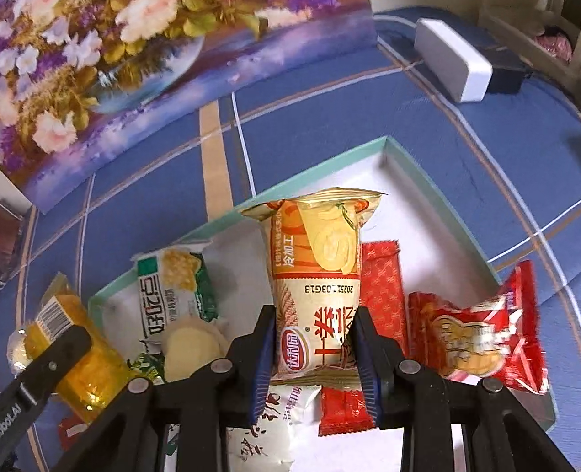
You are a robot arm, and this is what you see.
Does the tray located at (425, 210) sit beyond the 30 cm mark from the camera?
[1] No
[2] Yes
1

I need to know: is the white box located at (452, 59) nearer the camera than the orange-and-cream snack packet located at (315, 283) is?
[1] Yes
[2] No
2

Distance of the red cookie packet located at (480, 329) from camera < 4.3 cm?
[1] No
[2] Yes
1

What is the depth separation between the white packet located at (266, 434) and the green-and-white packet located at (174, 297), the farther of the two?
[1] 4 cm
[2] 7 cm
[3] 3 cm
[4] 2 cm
1

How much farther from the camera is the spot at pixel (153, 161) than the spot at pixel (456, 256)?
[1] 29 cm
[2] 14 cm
2

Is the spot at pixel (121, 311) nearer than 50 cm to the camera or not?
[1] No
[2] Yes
2

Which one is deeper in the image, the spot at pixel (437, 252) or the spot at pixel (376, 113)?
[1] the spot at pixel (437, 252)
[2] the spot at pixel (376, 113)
2

